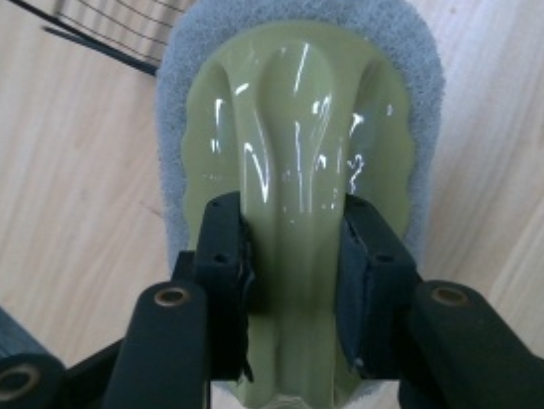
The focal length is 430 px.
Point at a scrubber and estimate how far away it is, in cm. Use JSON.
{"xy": [302, 78], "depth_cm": 8.7}
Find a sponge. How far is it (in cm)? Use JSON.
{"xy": [336, 0], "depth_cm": 9.6}
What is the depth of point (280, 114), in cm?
8.8
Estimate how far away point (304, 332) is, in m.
0.093
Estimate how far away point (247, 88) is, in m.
0.089
